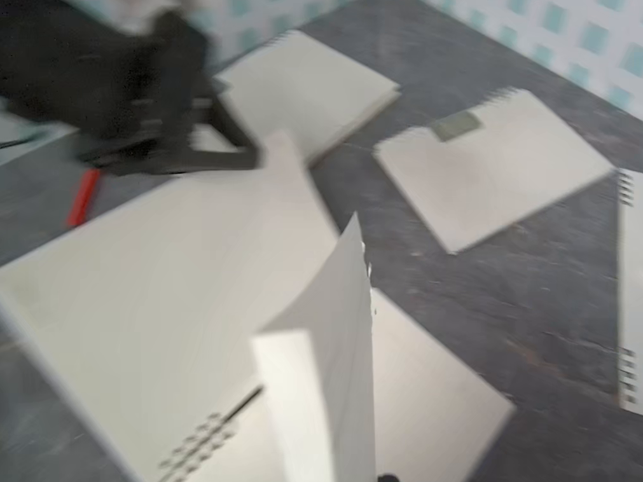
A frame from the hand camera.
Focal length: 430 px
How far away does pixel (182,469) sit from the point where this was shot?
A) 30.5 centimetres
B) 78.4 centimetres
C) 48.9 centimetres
A
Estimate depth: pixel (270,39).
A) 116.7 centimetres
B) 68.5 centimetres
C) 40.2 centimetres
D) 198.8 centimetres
B
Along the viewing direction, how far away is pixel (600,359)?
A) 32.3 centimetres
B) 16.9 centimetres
A
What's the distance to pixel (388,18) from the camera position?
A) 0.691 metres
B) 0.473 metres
A
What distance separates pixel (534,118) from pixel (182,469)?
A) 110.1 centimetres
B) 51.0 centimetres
B
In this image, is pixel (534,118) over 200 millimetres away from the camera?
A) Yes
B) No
A
